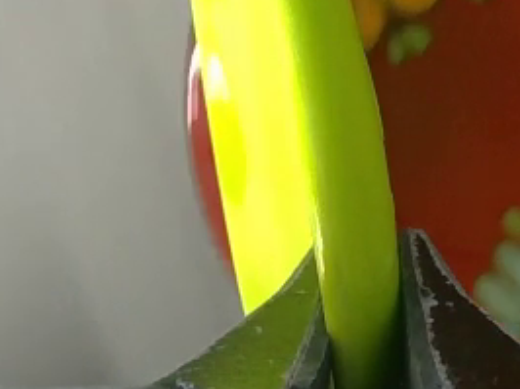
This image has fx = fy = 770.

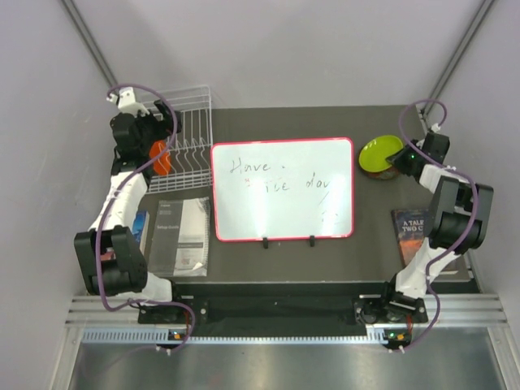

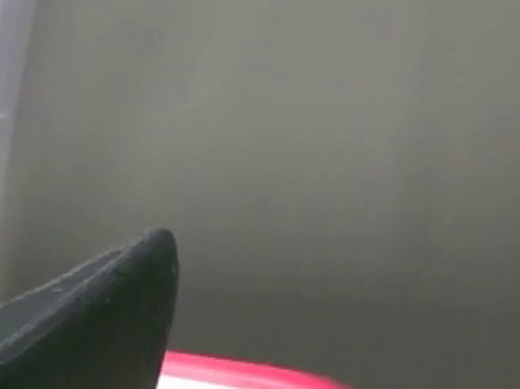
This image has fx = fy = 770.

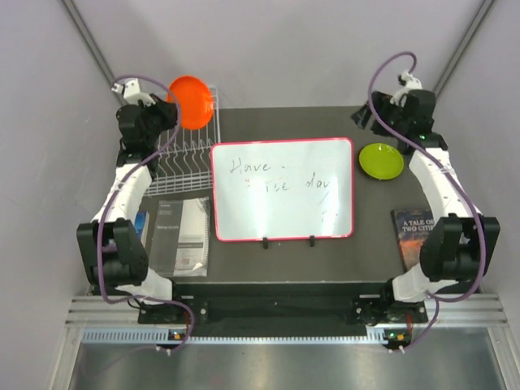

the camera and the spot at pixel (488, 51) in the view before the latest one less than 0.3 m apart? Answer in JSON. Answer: {"result": false}
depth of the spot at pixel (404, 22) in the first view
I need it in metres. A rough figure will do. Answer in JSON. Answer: {"result_m": 0.19}
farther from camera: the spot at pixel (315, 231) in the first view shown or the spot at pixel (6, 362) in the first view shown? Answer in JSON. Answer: {"result": "spot at pixel (6, 362) in the first view shown"}
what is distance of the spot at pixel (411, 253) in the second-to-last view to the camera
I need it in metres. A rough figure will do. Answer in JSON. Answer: {"result_m": 0.42}
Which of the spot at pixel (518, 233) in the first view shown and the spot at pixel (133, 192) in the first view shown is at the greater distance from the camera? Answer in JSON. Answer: {"result": "spot at pixel (133, 192) in the first view shown"}
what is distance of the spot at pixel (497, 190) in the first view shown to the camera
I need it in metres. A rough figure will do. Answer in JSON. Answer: {"result_m": 0.18}
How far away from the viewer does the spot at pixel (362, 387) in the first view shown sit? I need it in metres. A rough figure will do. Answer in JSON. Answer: {"result_m": 0.10}
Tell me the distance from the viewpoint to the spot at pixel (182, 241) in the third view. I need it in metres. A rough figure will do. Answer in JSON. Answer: {"result_m": 0.51}
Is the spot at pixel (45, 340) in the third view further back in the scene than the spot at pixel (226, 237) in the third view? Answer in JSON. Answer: {"result": false}
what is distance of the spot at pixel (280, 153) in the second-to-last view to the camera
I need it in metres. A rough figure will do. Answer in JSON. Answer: {"result_m": 0.48}
